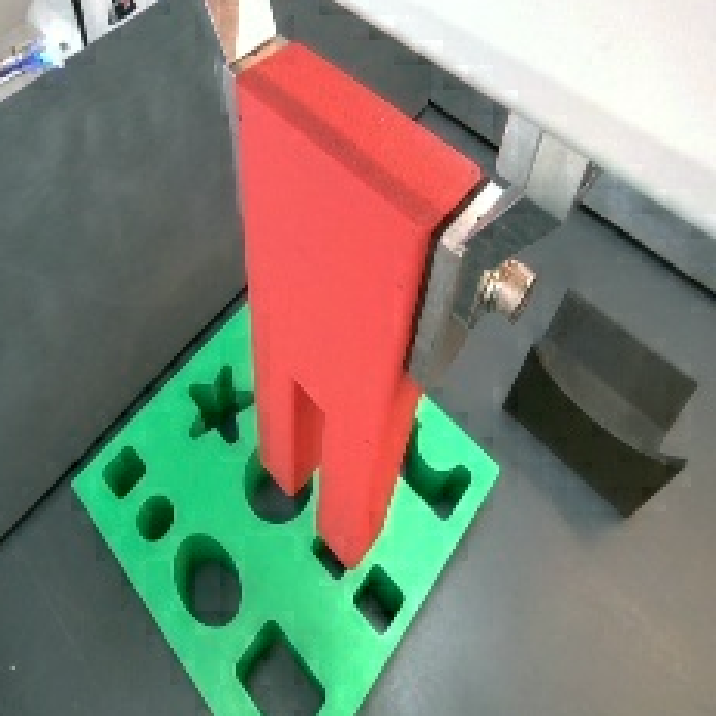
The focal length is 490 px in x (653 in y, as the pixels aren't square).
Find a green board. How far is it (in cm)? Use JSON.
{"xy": [292, 559], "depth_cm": 33.3}
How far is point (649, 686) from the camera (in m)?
0.342
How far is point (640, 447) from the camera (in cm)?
35.4
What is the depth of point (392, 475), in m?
0.198
